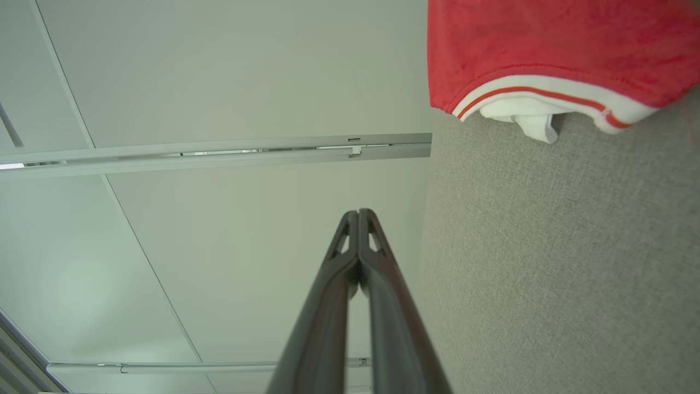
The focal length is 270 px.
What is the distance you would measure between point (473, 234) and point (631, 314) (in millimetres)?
128

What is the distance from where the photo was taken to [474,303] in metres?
0.252

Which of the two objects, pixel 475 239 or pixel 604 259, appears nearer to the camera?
pixel 604 259

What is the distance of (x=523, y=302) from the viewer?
187 millimetres

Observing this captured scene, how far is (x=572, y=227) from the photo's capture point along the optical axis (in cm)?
14.4

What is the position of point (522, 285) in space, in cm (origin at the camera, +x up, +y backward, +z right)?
(-6.3, -18.6, 12.2)

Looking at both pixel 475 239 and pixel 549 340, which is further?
pixel 475 239

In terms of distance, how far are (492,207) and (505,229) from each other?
0.82 inches

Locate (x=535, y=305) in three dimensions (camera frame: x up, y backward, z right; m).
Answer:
(-0.072, -0.175, 0.124)

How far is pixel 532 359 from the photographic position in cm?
18.3

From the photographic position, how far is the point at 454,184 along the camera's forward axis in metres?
0.276

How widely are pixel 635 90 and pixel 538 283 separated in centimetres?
12.0

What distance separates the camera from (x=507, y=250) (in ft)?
0.652

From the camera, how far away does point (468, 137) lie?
24.1cm

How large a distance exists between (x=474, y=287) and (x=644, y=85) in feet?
0.650

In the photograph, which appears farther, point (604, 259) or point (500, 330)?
point (500, 330)

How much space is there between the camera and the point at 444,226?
1.020 ft

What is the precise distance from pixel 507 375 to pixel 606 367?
10.0 centimetres

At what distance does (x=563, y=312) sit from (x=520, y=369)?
75 millimetres

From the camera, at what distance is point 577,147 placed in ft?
0.447

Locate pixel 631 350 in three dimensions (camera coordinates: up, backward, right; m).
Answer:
(-0.073, -0.118, 0.133)
